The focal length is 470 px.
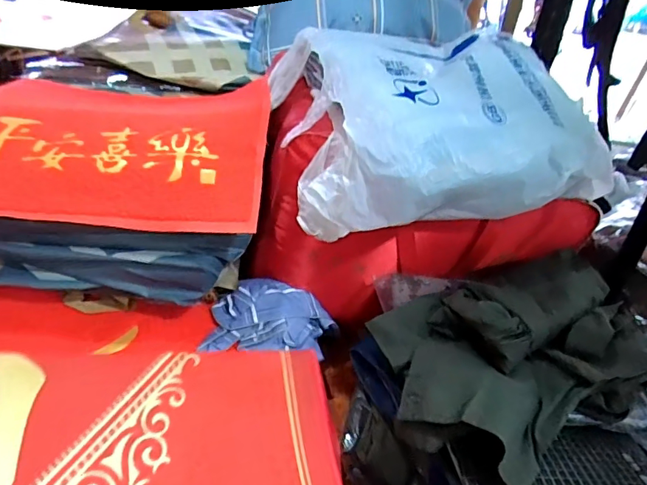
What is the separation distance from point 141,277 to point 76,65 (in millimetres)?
697

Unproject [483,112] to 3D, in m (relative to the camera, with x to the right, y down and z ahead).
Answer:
(0.248, -0.202, 0.724)

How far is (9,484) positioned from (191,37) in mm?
1167

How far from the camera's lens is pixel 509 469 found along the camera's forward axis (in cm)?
50.8

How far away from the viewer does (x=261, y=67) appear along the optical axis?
48.31 inches

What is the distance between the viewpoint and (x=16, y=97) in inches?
33.24

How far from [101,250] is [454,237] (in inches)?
23.60

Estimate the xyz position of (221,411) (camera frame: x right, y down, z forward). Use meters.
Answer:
(-0.104, 0.173, 0.475)

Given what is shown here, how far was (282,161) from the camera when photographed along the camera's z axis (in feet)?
2.555

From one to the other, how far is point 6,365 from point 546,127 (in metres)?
0.741

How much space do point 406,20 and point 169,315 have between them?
36.08 inches

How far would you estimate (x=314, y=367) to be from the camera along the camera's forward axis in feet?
1.769

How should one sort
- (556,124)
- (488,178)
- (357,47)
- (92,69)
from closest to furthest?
(488,178) < (556,124) < (357,47) < (92,69)

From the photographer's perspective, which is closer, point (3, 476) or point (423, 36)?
point (3, 476)

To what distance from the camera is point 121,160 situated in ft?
2.472

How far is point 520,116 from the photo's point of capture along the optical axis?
72.0 centimetres

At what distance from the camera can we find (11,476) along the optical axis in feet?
1.186

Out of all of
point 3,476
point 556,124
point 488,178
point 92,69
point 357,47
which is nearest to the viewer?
point 3,476

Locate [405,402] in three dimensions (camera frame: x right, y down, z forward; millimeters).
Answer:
(104, 201, 588)

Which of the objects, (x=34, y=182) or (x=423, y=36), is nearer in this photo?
(x=34, y=182)

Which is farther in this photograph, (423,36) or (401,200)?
(423,36)

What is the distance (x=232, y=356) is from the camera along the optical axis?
0.508 m

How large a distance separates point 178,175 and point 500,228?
553mm
